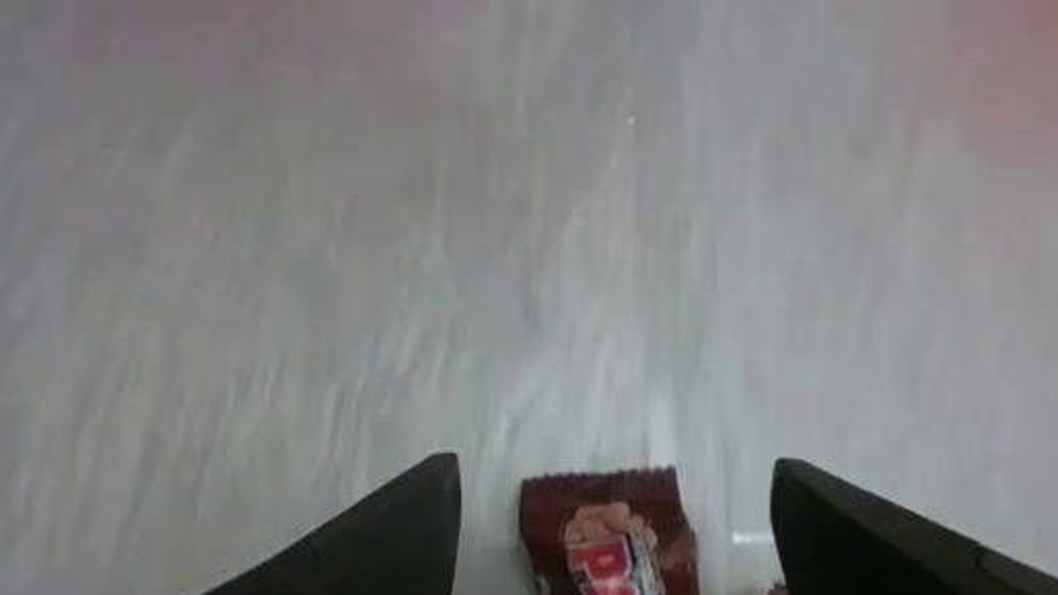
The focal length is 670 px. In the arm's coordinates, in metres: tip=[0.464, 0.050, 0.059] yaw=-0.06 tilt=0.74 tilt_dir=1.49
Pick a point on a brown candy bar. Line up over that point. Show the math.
Brown candy bar: pixel (604, 523)
Going straight down, the gripper lands at: (602, 521)
Offset right in the image ≈ 0.000 m
Offset up in the image ≈ -0.001 m
Image right, in the arm's axes = (cos(yaw), sin(yaw)) = (cos(-0.06), sin(-0.06)) = (0.998, -0.060)
Image up, in the arm's axes = (-sin(yaw), cos(yaw)) = (0.060, 0.998)
Move = offset right · image right + offset up · image up = 0.000 · (0.998, -0.060) + (-0.001) · (0.060, 0.998) = (0.000, -0.001) m
New position = tip + move = (0.464, 0.050) + (0.000, -0.001) = (0.464, 0.049) m
Length of the move = √(0.000² + (-0.001)²) = 0.001 m
Lined up to begin with (within 0.02 m)? 0.001 < 0.02, so yes
